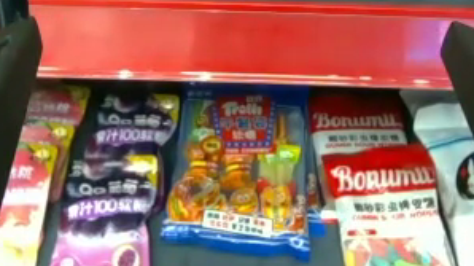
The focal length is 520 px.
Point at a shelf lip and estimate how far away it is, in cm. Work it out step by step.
Location: (169, 39)
Edges: (371, 87), (374, 3)
Size in the image = sqrt((374 - 371)^2 + (87 - 3)^2) = 84 px
Actual size ≈ 4.0 cm
Distance = focal length * actual size / size in the image = 520 * 4.0 / 84 = 24.8 cm
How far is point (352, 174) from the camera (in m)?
0.59
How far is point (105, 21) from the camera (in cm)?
24.7
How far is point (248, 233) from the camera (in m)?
0.56
